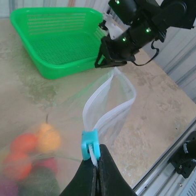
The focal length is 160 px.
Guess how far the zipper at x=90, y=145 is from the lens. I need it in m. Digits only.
0.076

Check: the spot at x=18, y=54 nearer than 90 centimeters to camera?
Yes

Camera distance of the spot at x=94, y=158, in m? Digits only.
0.074

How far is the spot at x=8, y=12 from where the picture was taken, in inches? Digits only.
23.5

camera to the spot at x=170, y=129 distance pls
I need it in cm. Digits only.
57.7

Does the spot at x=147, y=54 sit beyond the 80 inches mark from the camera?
No

